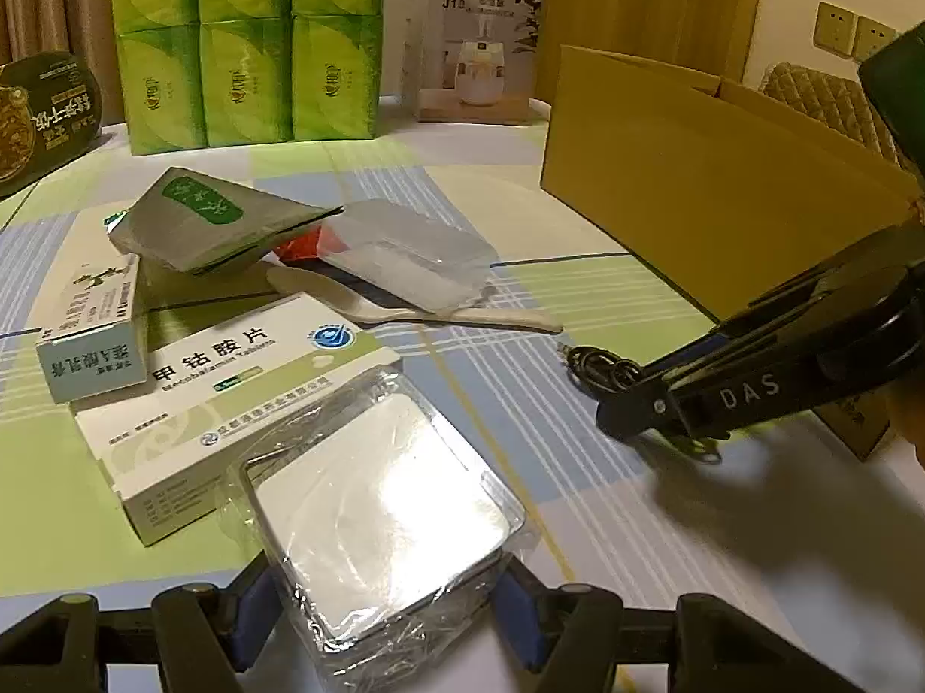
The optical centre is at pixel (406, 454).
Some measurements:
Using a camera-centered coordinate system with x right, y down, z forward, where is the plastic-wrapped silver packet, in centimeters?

(-0.3, 2.0, 14.5)

